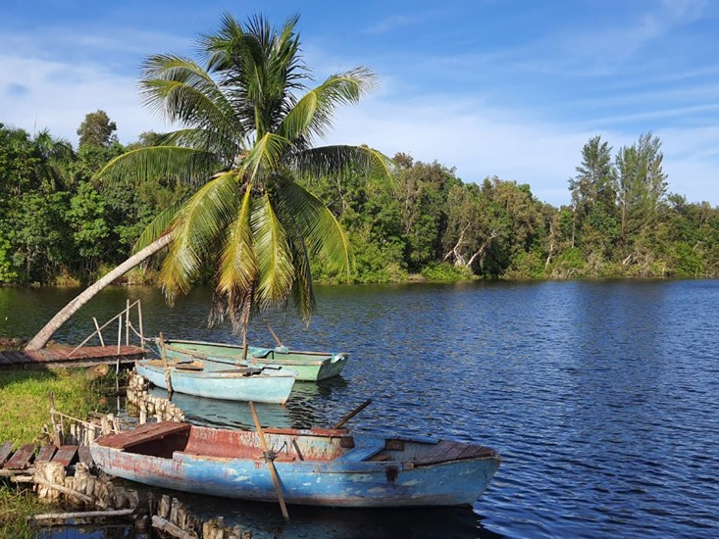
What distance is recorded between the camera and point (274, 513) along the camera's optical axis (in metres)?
13.6

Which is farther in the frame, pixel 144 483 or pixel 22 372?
pixel 22 372

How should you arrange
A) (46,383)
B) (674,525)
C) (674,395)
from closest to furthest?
(674,525), (46,383), (674,395)

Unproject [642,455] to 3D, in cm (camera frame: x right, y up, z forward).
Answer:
(805, -528, 1781)

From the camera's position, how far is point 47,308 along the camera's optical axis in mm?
47254

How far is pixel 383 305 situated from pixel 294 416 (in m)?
36.5

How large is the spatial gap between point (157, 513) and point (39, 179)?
61416mm

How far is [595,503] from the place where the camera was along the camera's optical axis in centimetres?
1445

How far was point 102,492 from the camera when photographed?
41.5ft

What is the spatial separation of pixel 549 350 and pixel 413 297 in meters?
32.0

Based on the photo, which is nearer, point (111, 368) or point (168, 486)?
point (168, 486)

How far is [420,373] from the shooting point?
29140 millimetres

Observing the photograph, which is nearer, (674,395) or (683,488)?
(683,488)

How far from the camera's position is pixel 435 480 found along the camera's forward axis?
42.2 ft

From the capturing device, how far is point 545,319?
4989 cm

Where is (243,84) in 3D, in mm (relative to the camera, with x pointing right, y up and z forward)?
(-3666, 5897, 20940)

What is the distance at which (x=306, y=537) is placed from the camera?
12.6m

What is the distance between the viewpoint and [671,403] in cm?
2363

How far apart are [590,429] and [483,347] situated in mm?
16280

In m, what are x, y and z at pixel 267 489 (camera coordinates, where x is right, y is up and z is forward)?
(-1.90, -4.57, 13.58)

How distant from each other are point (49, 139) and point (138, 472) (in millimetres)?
60703

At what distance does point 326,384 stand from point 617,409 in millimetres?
11446

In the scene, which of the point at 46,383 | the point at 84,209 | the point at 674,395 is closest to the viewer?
the point at 46,383
